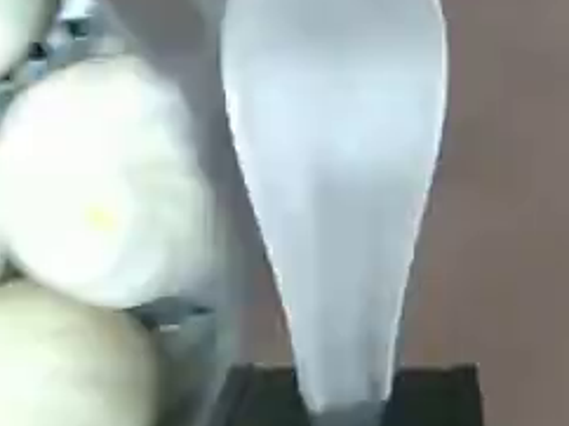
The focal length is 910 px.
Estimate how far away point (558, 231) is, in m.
0.47
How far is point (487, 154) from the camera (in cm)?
45.3
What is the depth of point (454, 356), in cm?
48.8
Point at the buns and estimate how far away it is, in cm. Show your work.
Position in the image: (102, 184)
Edges: (65, 68), (131, 306)
Size in pixels = √((131 − 65)² + (306 − 68)²) = 247 px
Physical size ≈ 7.4 cm
Depth = focal length × physical size / size in pixels = 910 × 7.4 / 247 = 27.3 cm
